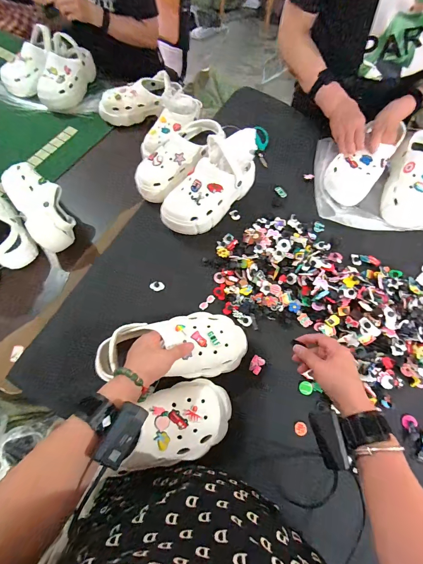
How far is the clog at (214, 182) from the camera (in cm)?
66.2
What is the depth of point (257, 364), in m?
0.562
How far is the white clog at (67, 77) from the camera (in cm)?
94.8
